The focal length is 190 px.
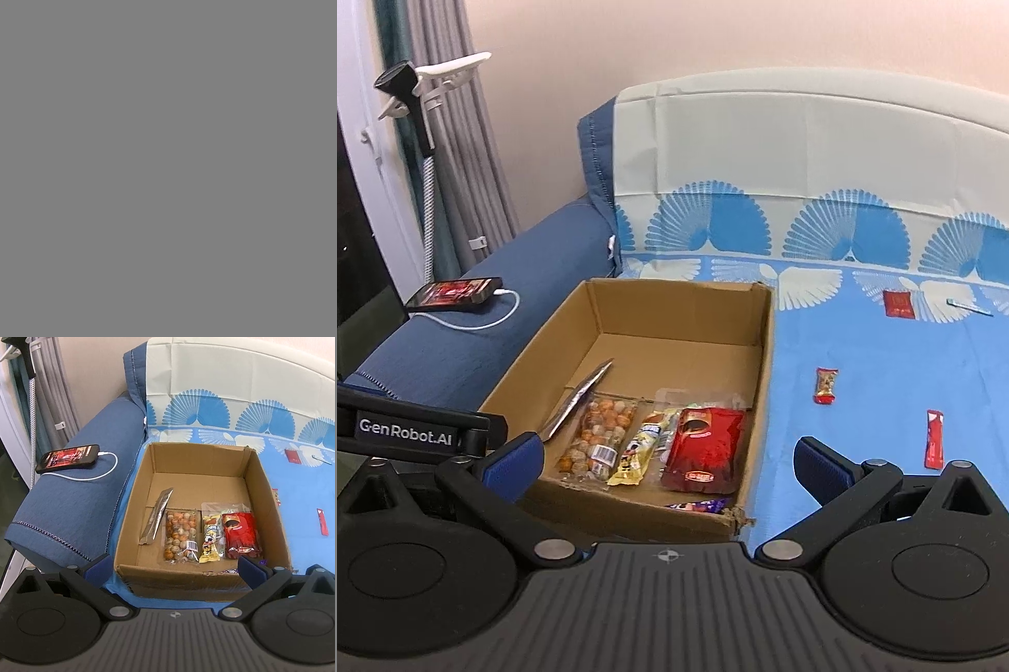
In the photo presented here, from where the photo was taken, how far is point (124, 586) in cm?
36.5

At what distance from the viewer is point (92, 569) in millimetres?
107

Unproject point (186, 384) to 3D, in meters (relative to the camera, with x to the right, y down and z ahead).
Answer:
(0.066, -0.455, 0.622)

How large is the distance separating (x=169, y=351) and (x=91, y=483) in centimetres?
57.4

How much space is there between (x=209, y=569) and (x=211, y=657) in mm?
332

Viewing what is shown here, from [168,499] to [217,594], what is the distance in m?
0.243

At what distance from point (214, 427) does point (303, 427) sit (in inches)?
15.94

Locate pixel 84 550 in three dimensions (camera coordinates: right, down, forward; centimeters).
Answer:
(-15.5, 8.4, 32.6)

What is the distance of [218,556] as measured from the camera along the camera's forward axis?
34.4cm

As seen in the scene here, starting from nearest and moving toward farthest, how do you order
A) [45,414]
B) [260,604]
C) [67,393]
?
[260,604], [45,414], [67,393]

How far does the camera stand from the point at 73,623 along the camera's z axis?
0.049 meters

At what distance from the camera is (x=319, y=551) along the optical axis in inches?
14.55

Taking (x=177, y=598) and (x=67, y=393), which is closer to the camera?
(x=177, y=598)

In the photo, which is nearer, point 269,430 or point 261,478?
point 261,478

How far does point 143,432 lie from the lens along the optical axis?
68.9 cm

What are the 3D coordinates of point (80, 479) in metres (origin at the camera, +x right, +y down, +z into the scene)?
(-0.182, -0.053, 0.368)

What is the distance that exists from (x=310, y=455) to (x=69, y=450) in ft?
2.876

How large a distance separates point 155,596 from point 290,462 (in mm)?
647

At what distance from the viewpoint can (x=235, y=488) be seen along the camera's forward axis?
499 mm

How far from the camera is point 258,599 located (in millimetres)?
63

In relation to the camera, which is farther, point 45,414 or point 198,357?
point 45,414

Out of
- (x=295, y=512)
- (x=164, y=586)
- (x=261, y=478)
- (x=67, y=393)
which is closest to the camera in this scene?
(x=164, y=586)

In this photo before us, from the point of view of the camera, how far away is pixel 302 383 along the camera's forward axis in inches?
20.17
